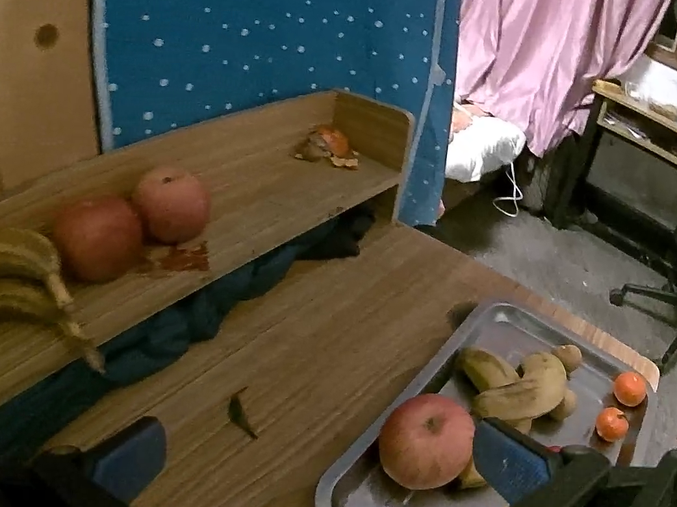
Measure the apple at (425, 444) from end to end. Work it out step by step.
True size ≈ 6.5 cm
Edges: (399, 484), (454, 401)
Apparent size = √((454 − 399)² + (484 − 401)²) = 100 px
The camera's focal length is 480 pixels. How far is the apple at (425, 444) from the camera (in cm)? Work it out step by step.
Distance from the camera = focal length × true size / apparent size = 480 × 6.5 / 100 = 31.2 cm
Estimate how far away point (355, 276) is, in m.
0.487
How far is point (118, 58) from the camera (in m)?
0.325
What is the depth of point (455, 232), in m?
1.923
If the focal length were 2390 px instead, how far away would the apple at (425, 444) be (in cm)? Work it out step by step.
Distance from the camera = focal length × true size / apparent size = 2390 × 6.5 / 100 = 155.3 cm
